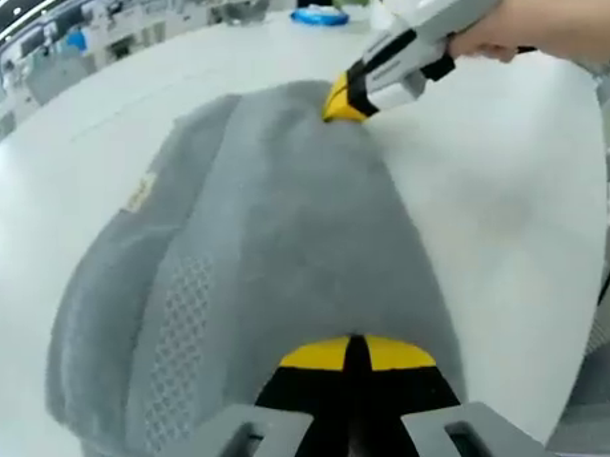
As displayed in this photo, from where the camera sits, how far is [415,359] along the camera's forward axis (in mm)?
85

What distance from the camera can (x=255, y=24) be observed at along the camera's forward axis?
2.333 ft

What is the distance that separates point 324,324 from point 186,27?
279.7 centimetres

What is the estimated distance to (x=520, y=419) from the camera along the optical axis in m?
0.085

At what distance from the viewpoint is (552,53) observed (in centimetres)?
9.7

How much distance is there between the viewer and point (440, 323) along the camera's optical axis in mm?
118

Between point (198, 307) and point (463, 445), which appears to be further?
point (198, 307)

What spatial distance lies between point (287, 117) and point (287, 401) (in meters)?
0.207

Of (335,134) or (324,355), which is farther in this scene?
(335,134)

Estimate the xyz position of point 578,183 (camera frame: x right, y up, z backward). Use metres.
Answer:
(0.279, 0.045, -0.186)

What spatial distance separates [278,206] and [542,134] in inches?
13.25

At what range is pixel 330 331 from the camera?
0.117 meters

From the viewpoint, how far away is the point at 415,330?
0.379ft

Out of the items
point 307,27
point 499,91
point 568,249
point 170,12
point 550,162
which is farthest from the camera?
point 170,12

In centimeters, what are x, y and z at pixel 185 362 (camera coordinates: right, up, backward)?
(-5.7, -6.0, -11.1)

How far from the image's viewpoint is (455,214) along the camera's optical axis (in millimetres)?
175

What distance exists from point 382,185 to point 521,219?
0.114 metres

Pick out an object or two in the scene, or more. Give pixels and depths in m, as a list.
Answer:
- white table (500, 202): 0.179 m
- grey towel (274, 269): 0.136 m
